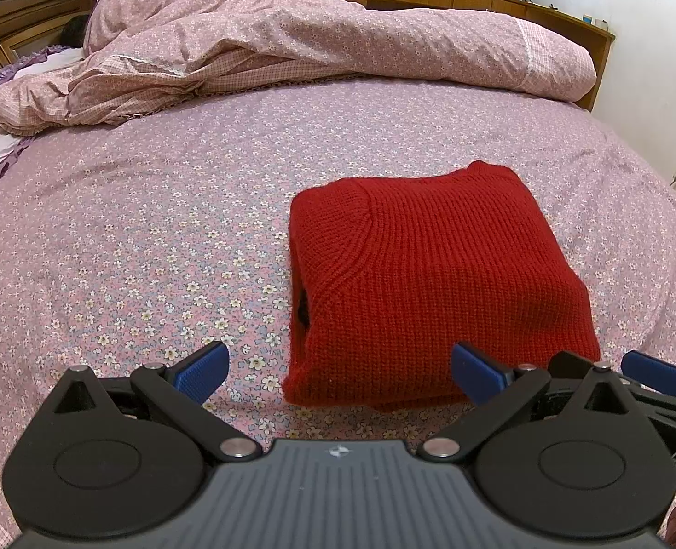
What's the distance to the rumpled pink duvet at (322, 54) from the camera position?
60.7 cm
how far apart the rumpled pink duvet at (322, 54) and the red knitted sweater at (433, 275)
62.0 cm
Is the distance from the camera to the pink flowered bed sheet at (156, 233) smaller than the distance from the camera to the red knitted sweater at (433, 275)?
no
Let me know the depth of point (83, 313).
25.8 cm
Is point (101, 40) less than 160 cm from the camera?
yes
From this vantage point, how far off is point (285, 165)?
42.8 cm
